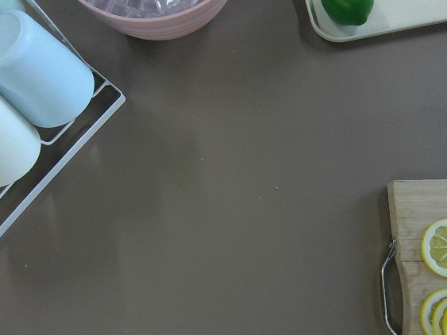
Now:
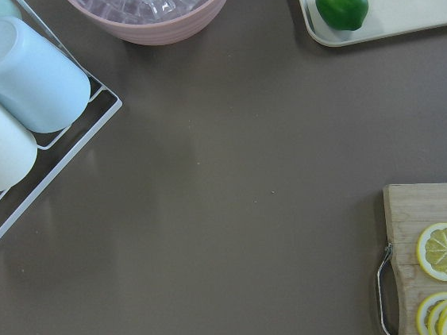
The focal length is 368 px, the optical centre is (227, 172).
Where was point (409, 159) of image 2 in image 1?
[414, 155]
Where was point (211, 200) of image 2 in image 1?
[215, 196]
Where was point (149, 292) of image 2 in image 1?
[153, 288]
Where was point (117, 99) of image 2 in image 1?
[121, 94]
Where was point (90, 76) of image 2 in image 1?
[93, 71]
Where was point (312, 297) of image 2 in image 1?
[316, 293]
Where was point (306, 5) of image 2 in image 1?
[311, 0]
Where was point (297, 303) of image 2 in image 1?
[301, 299]
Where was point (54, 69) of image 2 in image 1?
[58, 63]
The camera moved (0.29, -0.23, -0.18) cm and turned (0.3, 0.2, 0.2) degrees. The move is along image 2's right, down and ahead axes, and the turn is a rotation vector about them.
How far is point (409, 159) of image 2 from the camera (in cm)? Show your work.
Match in image 1: (414, 155)
Lens distortion: small
Corrected for the turn = (414, 155) rotated by (-0.3, -0.2, -0.2) degrees = (412, 156)
Disparity in x = 412 - 409 = 3 px, too small to triangulate
Estimated depth ≈ 41.9 cm
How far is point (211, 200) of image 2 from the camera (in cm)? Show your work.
Match in image 1: (215, 196)
Lens distortion: small
Corrected for the turn = (215, 196) rotated by (-0.3, -0.2, -0.2) degrees = (214, 198)
Disparity in x = 214 - 211 = 3 px, too small to triangulate
Estimated depth ≈ 41.4 cm
